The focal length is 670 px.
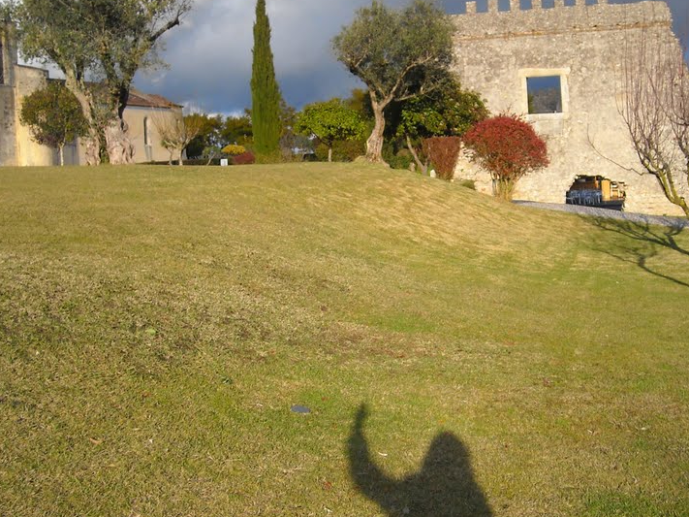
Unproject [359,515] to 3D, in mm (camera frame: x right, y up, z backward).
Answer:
(91, -1668, -4513)

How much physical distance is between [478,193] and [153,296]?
64.9ft

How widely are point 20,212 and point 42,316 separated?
500 centimetres

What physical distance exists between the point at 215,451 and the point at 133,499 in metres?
0.86

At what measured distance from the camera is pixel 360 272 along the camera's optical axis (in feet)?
39.7

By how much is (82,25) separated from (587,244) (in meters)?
18.6

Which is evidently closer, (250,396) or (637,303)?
(250,396)

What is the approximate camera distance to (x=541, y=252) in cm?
1854

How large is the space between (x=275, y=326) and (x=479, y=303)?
4404 millimetres

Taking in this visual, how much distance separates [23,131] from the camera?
4786 centimetres

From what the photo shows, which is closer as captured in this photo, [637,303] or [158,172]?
[637,303]

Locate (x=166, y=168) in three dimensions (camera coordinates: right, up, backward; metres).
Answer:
(-5.60, 2.83, -20.86)

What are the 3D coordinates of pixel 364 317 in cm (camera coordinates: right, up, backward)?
(28, -81, -937)

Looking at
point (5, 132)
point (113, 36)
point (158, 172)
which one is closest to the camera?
point (158, 172)

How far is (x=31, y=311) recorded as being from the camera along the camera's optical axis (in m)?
6.86

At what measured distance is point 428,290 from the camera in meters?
11.9

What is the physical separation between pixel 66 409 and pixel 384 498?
2.50 meters

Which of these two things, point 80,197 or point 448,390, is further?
point 80,197

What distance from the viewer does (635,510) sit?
4.68 metres

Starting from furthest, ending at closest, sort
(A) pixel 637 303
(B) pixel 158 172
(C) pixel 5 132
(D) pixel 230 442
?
1. (C) pixel 5 132
2. (B) pixel 158 172
3. (A) pixel 637 303
4. (D) pixel 230 442

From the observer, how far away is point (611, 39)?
1324 inches

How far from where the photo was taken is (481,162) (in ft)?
115

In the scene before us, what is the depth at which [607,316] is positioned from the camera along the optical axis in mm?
11101
